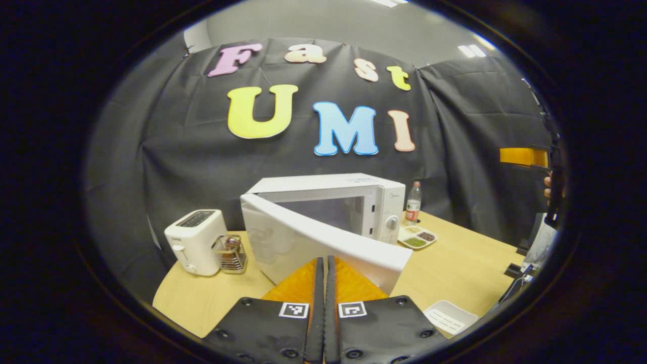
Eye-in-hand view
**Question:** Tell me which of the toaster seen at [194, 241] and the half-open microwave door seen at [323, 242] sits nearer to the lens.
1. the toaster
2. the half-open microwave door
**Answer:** 2.

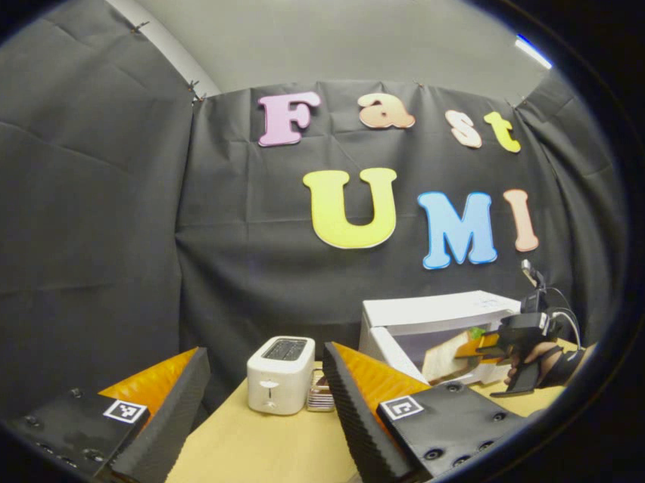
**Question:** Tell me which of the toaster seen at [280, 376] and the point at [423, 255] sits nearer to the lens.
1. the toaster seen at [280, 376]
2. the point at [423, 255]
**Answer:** 1.

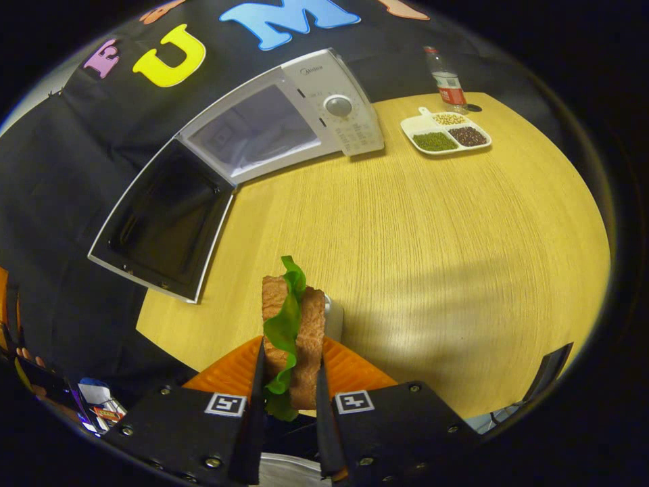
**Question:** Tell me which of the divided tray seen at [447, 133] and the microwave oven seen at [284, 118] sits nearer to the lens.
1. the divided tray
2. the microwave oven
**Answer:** 1.

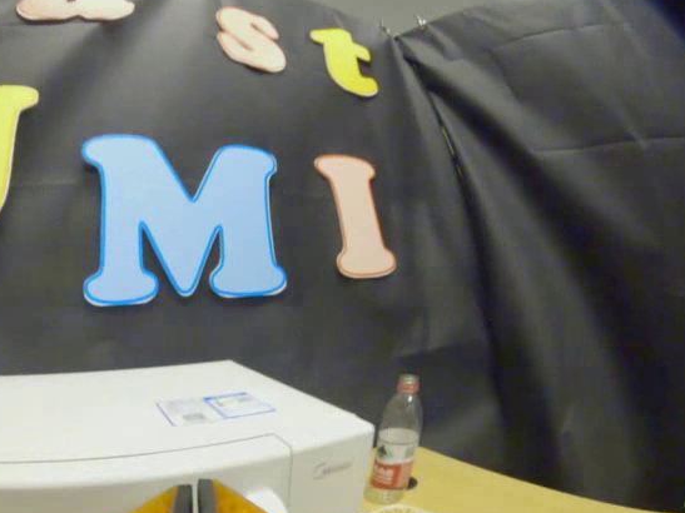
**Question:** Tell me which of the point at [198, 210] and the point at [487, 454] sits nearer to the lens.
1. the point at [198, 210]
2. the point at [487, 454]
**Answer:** 1.

